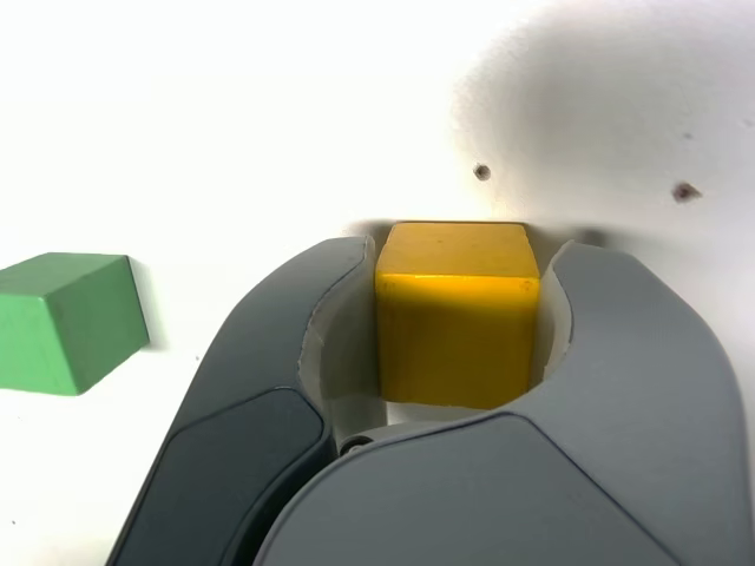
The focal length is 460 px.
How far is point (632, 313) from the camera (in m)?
0.079
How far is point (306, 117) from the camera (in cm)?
14.6
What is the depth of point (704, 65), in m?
0.118
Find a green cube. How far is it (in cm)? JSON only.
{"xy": [72, 321], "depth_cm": 15.9}
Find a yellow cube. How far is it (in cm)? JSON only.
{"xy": [457, 285], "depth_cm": 10.9}
